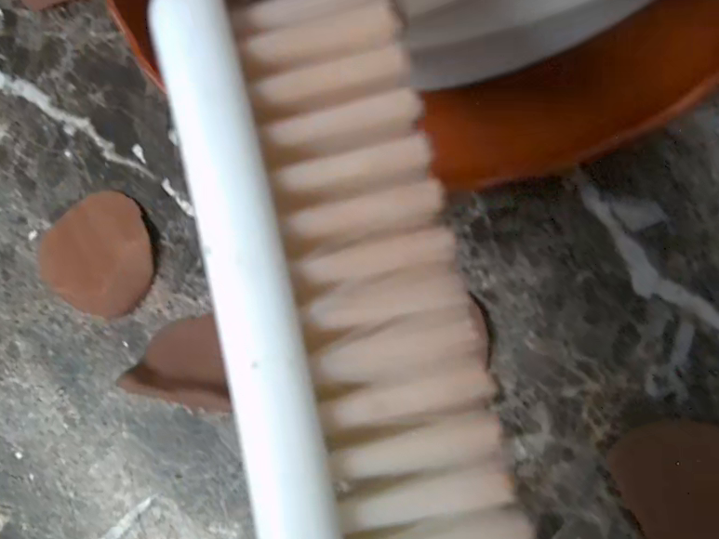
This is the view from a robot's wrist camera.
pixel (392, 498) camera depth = 68 millimeters
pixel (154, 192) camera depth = 206 millimeters
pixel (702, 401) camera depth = 170 millimeters
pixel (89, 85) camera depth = 218 millimeters
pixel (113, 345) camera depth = 197 millimeters
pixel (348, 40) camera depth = 85 millimeters
